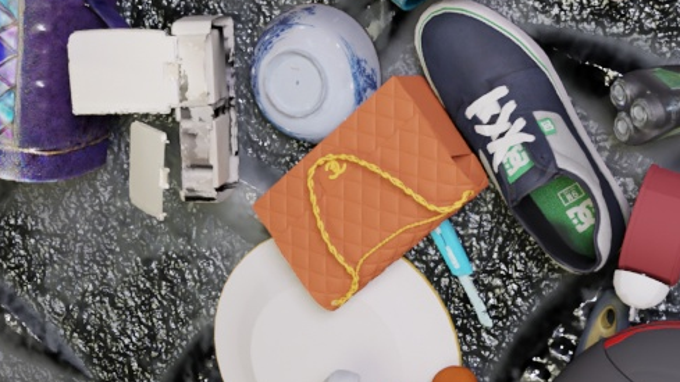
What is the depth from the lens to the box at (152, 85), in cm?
96.4
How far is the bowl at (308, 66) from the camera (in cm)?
100.7
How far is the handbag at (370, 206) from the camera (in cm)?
99.6
